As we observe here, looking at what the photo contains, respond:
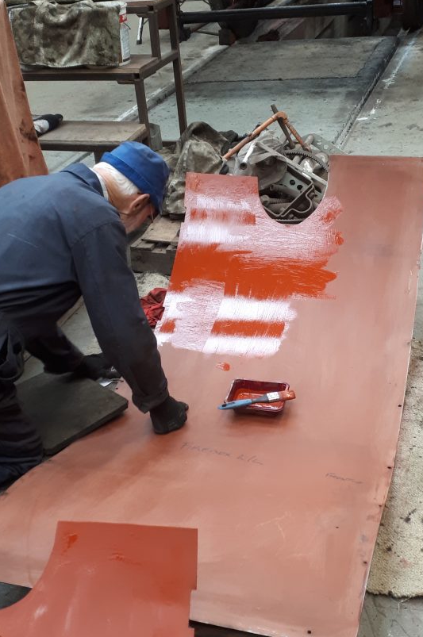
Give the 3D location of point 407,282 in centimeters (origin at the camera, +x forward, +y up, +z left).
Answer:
(303, 15, -80)

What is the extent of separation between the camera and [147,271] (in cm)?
404

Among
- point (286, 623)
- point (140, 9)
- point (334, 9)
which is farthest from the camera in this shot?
point (334, 9)

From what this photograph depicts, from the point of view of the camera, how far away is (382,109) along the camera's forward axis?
19.2 feet

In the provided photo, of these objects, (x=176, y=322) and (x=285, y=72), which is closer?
(x=176, y=322)

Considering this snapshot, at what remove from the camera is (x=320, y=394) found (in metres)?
2.71

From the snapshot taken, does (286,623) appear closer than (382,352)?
Yes

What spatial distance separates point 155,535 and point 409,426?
1390 millimetres

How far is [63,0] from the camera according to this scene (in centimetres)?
467

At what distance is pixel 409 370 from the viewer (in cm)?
299

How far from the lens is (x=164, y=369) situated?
2.93 meters

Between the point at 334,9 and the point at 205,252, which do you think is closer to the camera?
the point at 205,252

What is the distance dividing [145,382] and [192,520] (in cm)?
47

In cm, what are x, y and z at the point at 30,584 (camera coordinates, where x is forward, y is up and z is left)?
(197, -71, 48)

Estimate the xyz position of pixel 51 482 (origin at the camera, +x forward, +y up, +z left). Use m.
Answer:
(2.39, -0.53, 0.52)

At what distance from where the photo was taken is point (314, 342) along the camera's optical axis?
293cm

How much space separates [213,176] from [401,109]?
287 centimetres

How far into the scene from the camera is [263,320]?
3088 mm

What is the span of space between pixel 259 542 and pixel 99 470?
2.09 ft

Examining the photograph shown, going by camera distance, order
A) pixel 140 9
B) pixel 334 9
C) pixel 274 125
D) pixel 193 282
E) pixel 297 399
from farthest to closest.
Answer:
pixel 334 9 > pixel 274 125 > pixel 140 9 > pixel 193 282 > pixel 297 399

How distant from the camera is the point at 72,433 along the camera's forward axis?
2669 mm

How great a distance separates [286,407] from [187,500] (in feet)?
1.90

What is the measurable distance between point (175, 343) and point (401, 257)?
3.33 ft
